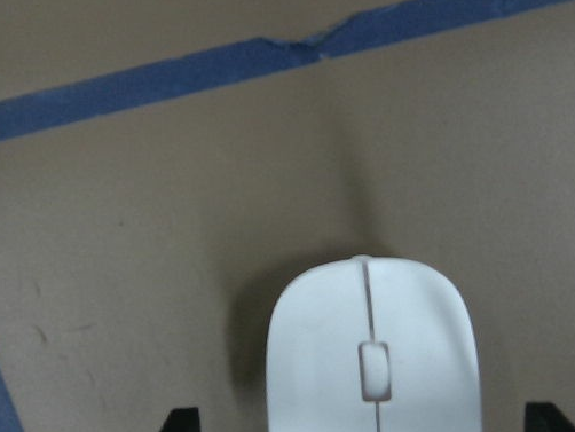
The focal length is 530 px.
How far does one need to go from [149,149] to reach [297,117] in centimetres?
4.2

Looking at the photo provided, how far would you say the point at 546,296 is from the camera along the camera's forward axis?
0.16m

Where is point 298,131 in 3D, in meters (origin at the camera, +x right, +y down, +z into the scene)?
(0.003, -0.024, 0.148)

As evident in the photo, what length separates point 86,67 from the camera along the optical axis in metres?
0.14

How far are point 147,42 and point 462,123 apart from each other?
0.09 meters

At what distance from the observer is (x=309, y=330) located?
139 millimetres

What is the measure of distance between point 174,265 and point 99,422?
0.180ft

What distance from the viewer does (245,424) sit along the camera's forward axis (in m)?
0.16

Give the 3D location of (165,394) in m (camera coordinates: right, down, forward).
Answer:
(-0.037, 0.054, 0.162)

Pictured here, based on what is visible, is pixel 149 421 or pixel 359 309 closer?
pixel 359 309

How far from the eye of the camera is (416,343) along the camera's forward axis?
5.40 inches

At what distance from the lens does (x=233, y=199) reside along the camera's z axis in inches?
5.96

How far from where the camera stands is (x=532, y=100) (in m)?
0.15

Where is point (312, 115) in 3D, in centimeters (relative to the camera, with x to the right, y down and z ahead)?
(0.7, -2.8, 14.7)

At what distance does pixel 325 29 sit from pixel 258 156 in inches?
1.53

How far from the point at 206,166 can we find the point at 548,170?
0.10 m

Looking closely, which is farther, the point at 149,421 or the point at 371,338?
the point at 149,421

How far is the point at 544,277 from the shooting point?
155mm

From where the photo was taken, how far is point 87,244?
0.15 m

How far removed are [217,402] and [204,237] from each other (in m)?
0.05
